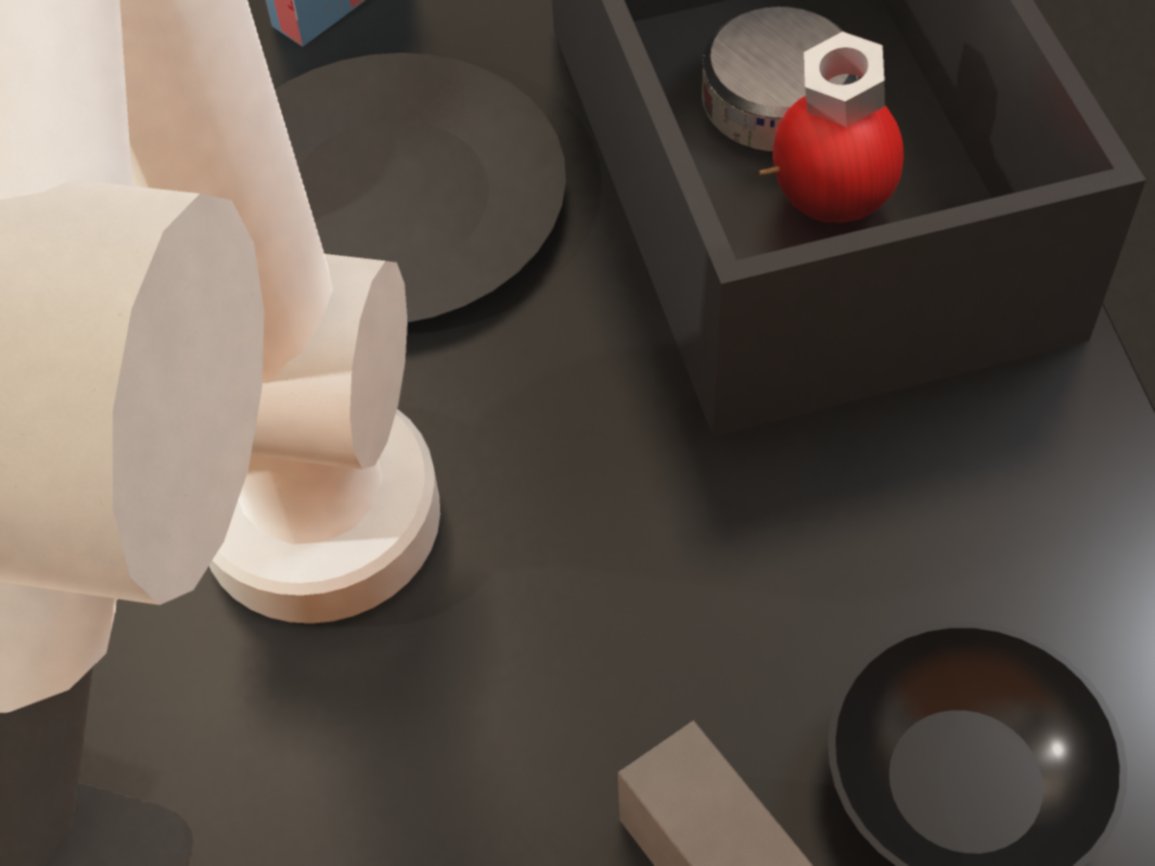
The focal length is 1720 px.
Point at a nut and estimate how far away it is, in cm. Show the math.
Position in the image: (839, 62)
Edges: (844, 33), (844, 125)
Span in the image = 125 - 33 = 92 px
Actual span ≈ 4.8 cm
Depth = focal length * actual span / span in the image = 1720 * 4.8 / 92 = 89.7 cm
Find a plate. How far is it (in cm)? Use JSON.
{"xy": [425, 171], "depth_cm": 94.5}
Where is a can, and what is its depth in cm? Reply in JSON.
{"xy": [760, 71], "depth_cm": 93.1}
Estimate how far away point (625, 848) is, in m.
0.731
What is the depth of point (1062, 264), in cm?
80.7
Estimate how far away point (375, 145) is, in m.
0.957
